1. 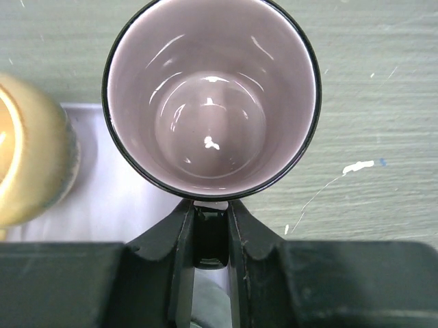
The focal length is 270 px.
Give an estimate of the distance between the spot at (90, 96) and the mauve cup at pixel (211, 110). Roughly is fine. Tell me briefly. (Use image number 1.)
They're about 13 centimetres apart.
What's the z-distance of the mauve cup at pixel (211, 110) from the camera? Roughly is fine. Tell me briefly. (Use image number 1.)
Somewhere near 16 centimetres.
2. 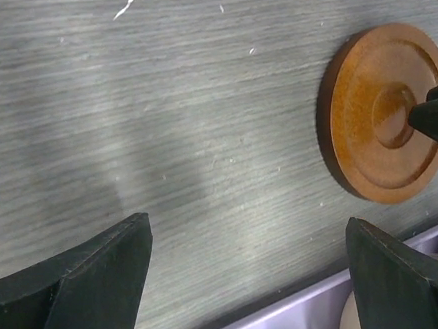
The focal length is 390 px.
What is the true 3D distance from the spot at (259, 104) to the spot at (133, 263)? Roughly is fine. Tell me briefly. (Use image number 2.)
That's roughly 11 centimetres.
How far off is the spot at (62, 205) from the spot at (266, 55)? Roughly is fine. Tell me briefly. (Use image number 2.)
Roughly 12 centimetres.
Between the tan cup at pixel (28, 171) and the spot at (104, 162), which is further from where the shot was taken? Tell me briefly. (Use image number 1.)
The spot at (104, 162), it's more distant.
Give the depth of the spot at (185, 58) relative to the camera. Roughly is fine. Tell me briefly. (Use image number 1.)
Somewhere near 14 centimetres.
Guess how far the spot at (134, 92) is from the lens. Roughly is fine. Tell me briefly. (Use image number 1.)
It's about 13 centimetres away.
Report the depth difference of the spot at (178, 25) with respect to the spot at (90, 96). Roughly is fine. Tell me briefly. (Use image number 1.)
Something like -11 centimetres.
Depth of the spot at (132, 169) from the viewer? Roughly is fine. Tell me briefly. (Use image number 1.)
Looks like 23 centimetres.
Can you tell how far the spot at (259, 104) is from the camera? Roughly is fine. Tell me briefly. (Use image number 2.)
20 centimetres, roughly.
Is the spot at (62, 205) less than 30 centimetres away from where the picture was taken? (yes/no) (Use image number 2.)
yes
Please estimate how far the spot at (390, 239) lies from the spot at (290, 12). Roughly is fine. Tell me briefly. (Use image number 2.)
Close to 14 centimetres.
